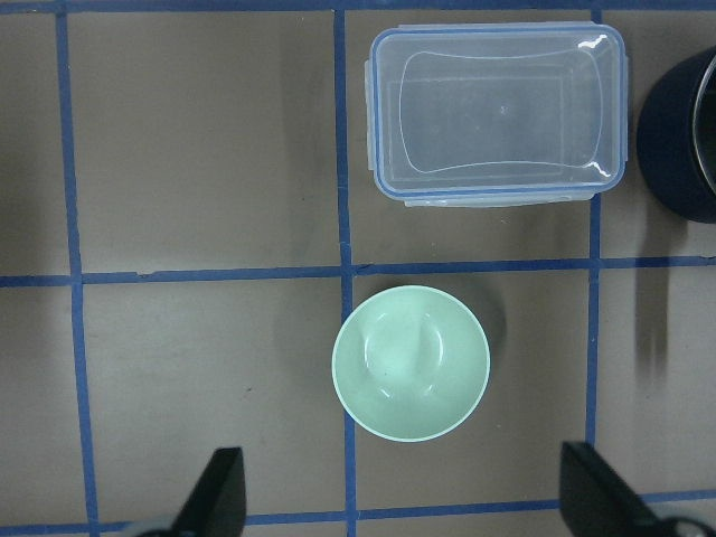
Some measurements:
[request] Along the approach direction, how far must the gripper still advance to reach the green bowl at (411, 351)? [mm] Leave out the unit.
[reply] 320
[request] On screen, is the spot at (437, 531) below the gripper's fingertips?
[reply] yes
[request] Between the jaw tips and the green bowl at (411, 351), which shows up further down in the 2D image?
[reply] the jaw tips
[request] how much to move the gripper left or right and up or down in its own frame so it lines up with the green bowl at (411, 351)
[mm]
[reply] right: 34, down: 55
